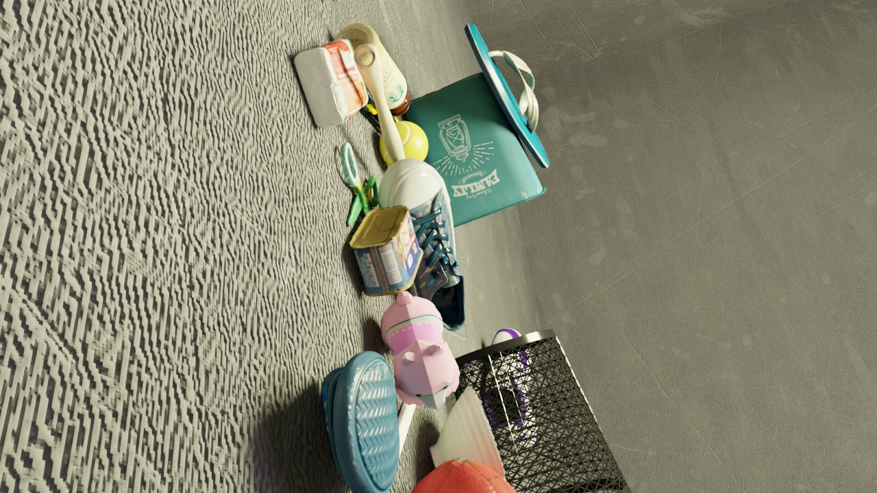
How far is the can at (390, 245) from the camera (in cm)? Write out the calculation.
Edges: (374, 209), (399, 292)
True span across the line of sight ≈ 9.3 cm
Span in pixels = √((399 - 374)² + (292 - 209)²) = 87 px
Focal length ≈ 630 px
Distance = focal length × true span / span in pixels = 630 × 9.3 / 87 = 67.3 cm
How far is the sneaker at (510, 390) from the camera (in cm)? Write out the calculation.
Edges: (502, 328), (516, 454)
True span across the line of sight ≈ 23.3 cm
Span in pixels = √((516 - 502)² + (454 - 328)²) = 127 px
Distance = focal length × true span / span in pixels = 630 × 23.3 / 127 = 115.6 cm
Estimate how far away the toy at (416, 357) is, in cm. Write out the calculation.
Edges: (405, 290), (436, 409)
True span across the line of sight ≈ 12.0 cm
Span in pixels = √((436 - 405)² + (409 - 290)²) = 123 px
Distance = focal length × true span / span in pixels = 630 × 12.0 / 123 = 61.5 cm
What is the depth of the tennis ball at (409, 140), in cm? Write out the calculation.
Edges: (379, 143), (428, 143)
True span across the line of sight ≈ 6.6 cm
Span in pixels = 428 - 379 = 49 px
Distance = focal length × true span / span in pixels = 630 × 6.6 / 49 = 84.9 cm
